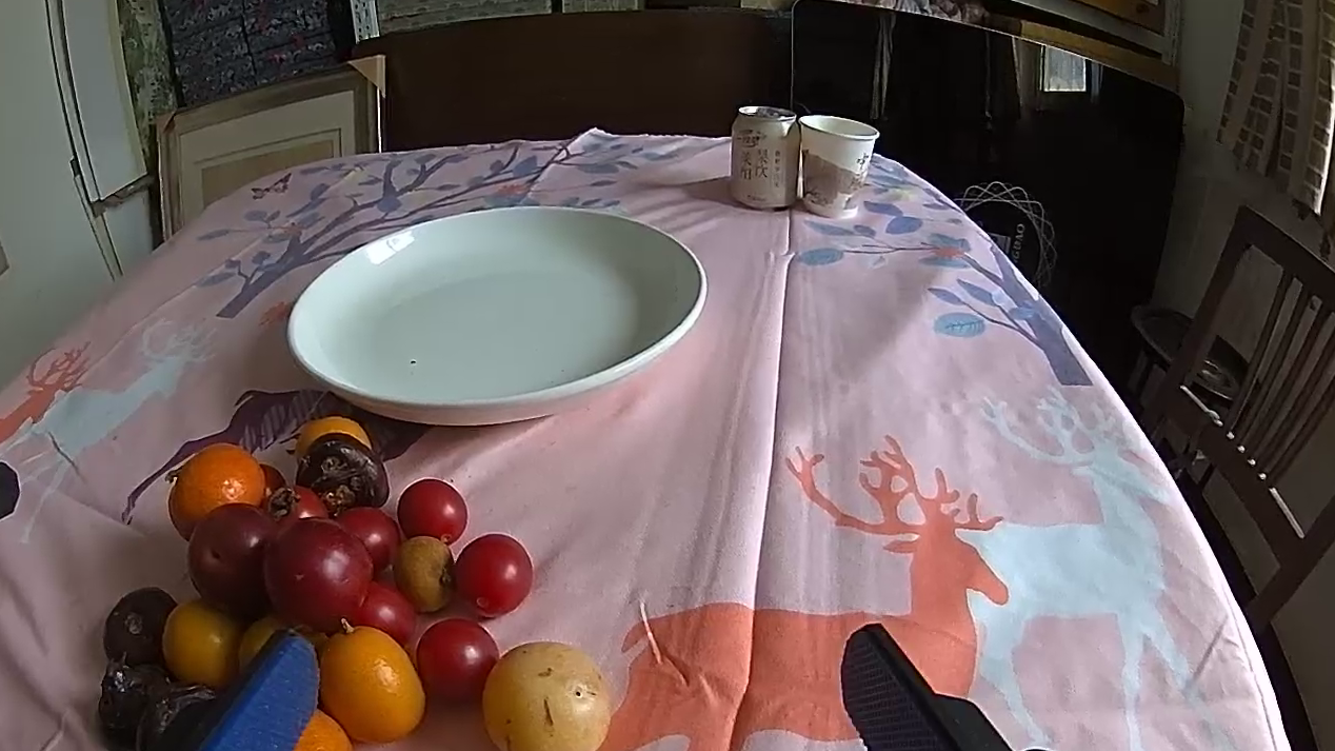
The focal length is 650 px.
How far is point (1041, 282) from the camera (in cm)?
114.4
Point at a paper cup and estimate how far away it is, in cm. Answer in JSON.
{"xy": [838, 147], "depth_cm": 48.3}
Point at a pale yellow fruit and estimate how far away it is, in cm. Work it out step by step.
Pixel: (545, 690)
Opposite edges: (482, 706), (611, 706)
Size in pixels = 611 − 482 = 129 px
Real size ≈ 4.0 cm
Distance from the camera = focal length × real size ÷ size in pixels = 650 × 4.0 ÷ 129 = 20.2 cm
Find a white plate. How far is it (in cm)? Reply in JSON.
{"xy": [475, 319], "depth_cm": 40.8}
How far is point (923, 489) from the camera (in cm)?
27.5
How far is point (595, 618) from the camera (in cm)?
24.0
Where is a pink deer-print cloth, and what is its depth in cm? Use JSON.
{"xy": [879, 433], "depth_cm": 30.6}
